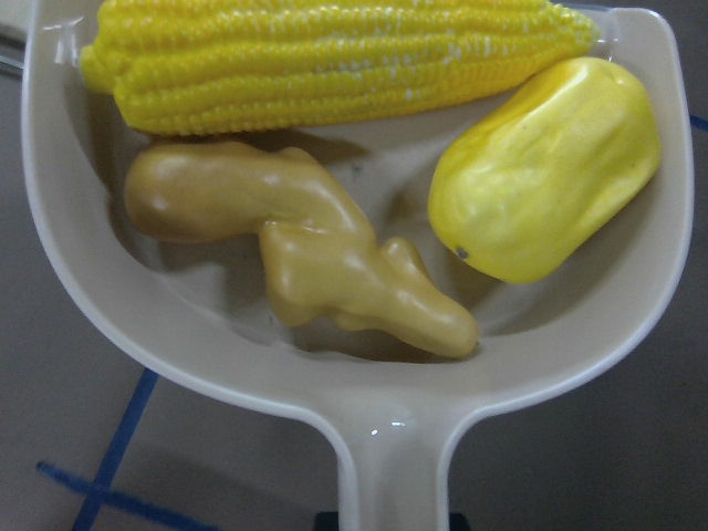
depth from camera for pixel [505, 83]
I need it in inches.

7.3 in.

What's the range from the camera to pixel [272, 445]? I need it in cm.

31.6 cm.

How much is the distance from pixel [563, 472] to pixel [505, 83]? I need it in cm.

25.9 cm.

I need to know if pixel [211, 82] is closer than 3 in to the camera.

No.

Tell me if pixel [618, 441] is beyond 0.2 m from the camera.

Yes.

